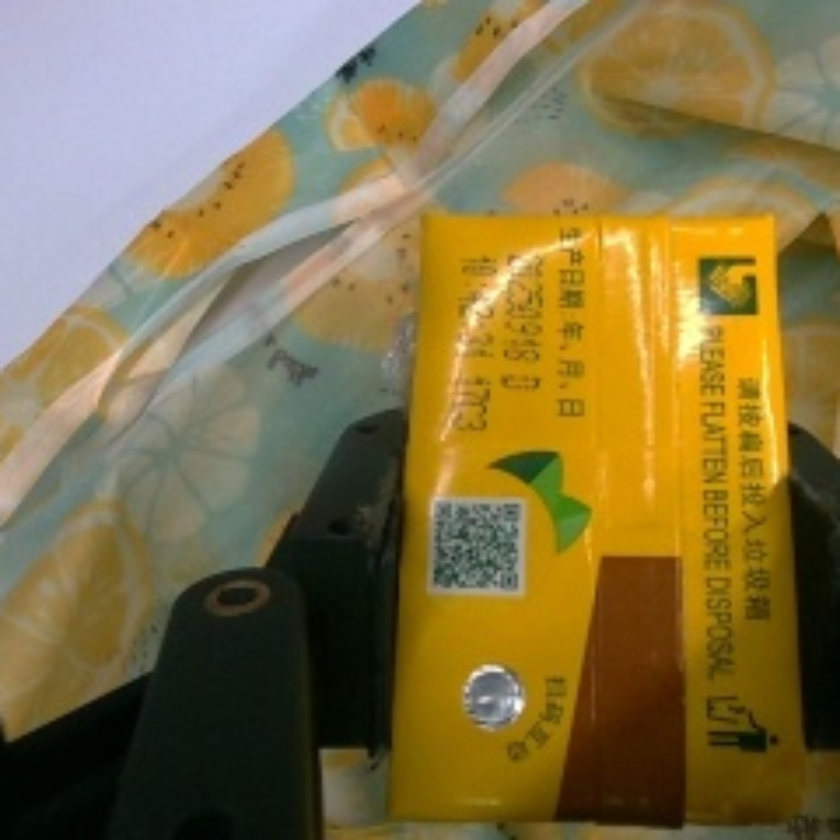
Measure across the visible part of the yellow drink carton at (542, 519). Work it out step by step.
Physical size ≈ 4.2 cm
Opposite edges: (404, 519), (789, 519)
Size in the image = 789 - 404 = 385 px
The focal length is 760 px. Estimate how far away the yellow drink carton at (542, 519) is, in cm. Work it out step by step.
Depth = focal length · physical size / size in the image = 760 · 4.2 / 385 = 8.3 cm
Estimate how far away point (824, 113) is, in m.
0.16
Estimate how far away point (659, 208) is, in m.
0.18
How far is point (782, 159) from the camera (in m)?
0.18
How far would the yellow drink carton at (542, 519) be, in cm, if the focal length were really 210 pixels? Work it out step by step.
Depth = focal length · physical size / size in the image = 210 · 4.2 / 385 = 2.3 cm
